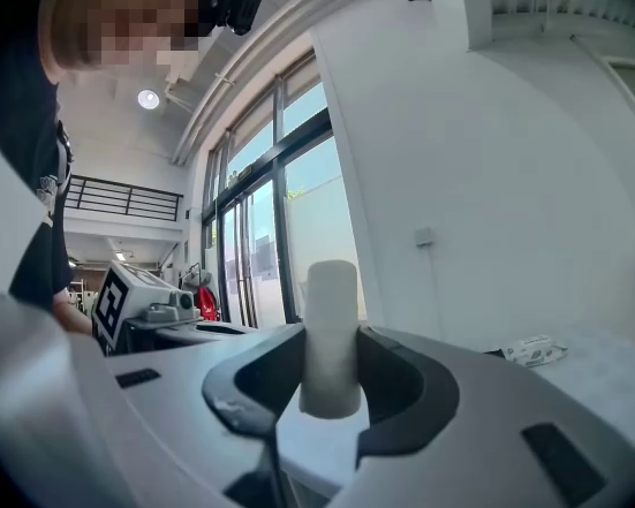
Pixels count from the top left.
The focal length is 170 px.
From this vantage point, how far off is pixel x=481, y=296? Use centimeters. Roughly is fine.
59 centimeters
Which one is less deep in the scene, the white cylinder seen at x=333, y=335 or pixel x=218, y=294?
the white cylinder seen at x=333, y=335
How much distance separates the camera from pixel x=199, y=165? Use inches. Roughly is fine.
138 inches
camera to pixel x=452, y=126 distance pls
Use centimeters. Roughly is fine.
64 centimeters
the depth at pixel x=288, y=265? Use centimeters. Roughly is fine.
179 centimeters
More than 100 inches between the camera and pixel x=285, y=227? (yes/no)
no
